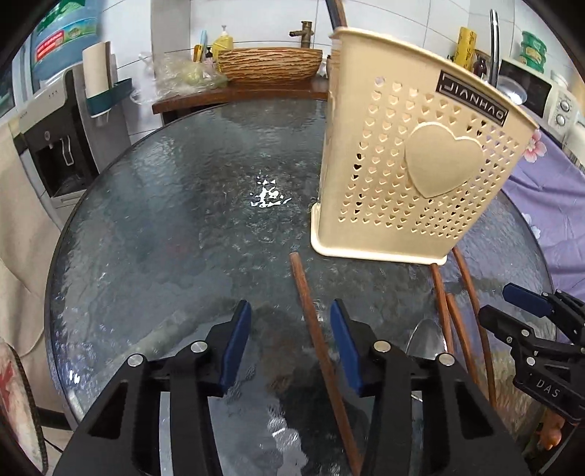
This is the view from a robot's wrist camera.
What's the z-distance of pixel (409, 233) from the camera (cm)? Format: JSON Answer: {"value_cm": 15.3}
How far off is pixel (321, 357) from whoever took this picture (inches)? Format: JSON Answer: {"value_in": 5.0}
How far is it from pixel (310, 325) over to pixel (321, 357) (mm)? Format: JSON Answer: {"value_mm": 23}
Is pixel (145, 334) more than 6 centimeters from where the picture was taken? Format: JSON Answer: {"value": true}
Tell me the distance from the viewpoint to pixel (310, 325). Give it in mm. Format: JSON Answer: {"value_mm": 139}
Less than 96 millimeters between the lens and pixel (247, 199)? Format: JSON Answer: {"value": false}
